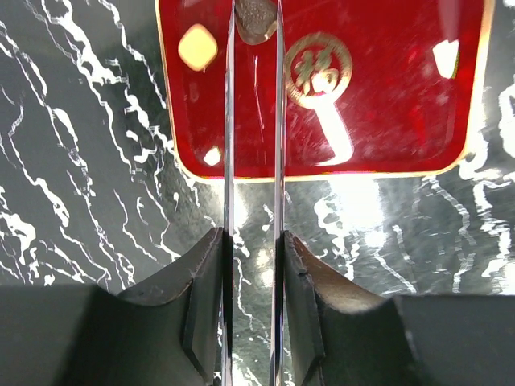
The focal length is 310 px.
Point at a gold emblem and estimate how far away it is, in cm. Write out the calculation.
Position in the image: (319, 62)
Opposite edges: (319, 33), (319, 104)
Size in pixels = 104 - 33 = 71 px
True size ≈ 5.5 cm
Distance from the camera = focal length · true size / size in pixels = 310 · 5.5 / 71 = 24.0 cm
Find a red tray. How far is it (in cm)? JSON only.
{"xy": [385, 72], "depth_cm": 25.0}
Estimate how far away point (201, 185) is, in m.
0.294
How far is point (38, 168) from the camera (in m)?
0.302
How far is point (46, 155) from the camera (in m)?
0.298
